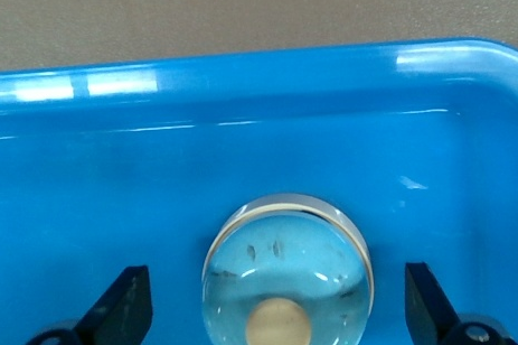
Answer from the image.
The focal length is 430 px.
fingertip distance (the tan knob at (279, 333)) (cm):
3.6
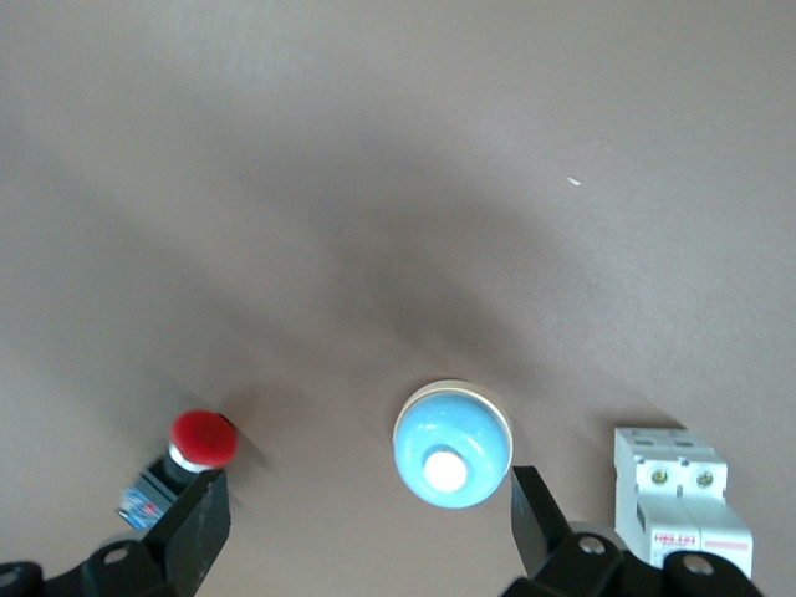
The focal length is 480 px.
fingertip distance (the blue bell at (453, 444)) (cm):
7.0
